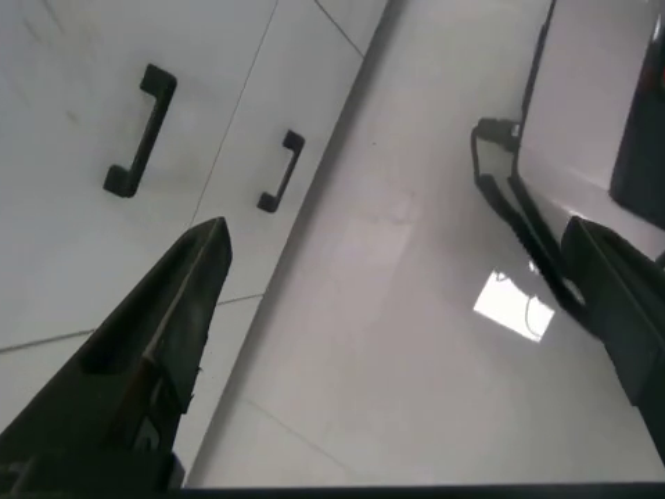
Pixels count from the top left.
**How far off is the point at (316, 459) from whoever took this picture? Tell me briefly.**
I'd estimate 79.5 cm.

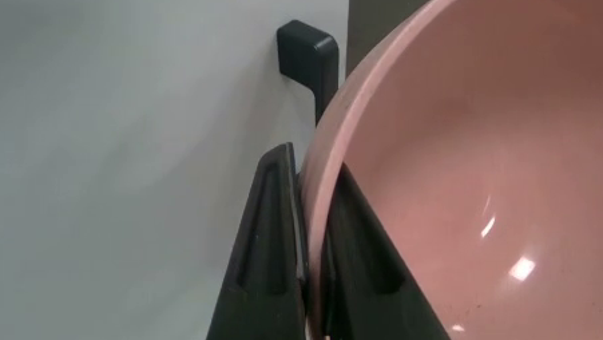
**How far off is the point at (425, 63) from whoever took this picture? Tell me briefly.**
I'd estimate 13.4 cm.

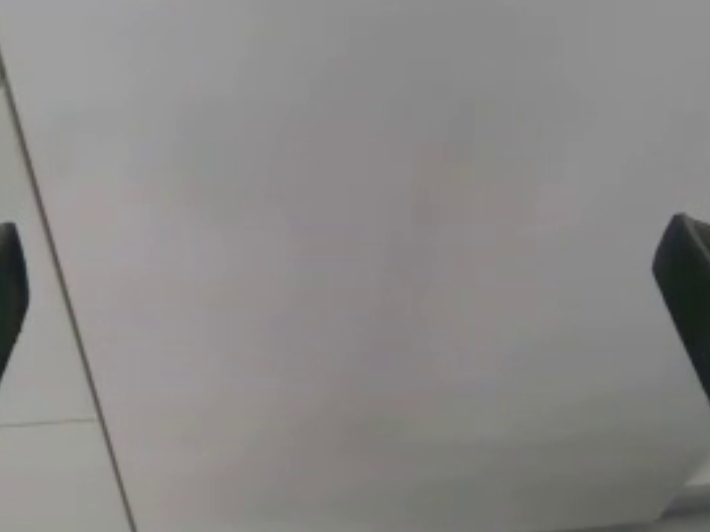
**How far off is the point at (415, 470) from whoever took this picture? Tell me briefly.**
I'd estimate 56.9 cm.

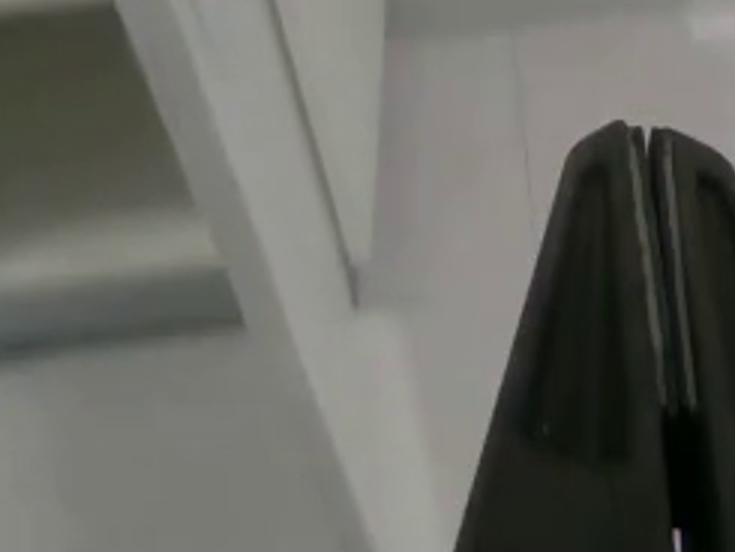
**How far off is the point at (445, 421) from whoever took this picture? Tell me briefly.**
I'd estimate 93.8 cm.

